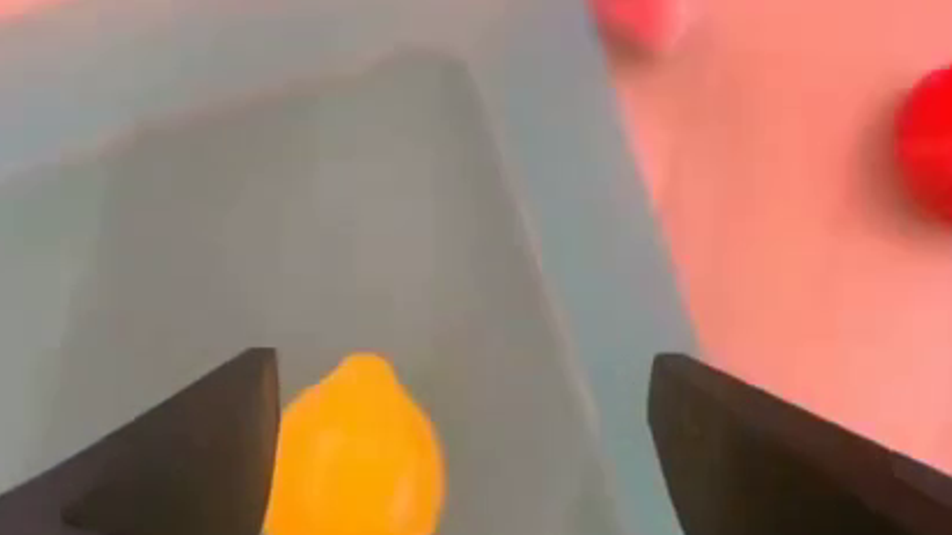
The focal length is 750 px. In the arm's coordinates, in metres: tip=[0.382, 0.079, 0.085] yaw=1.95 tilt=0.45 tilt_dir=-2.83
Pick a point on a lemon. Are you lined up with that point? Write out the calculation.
Lemon: pixel (355, 480)
Where the gripper would land: (420, 377)
Offset right in the image: about -0.016 m
Offset up in the image: about -0.019 m
Image right, in the arm's axes = (cos(yaw), sin(yaw)) = (cos(1.95), sin(1.95)) = (-0.370, 0.929)
Image up, in the arm's axes = (-sin(yaw), cos(yaw)) = (-0.929, -0.370)
Move = offset right * image right + offset up * image up = -0.016 * (-0.370, 0.929) + (-0.019) * (-0.929, -0.370) = (0.024, -0.008) m
Target = tip + move = (0.382, 0.079) + (0.024, -0.008) = (0.406, 0.071) m
Length of the move = sqrt(0.024^2 + (-0.008)^2) = 0.025 m
Lined up (within 0.02 m)? 0.025 >= 0.02, so no
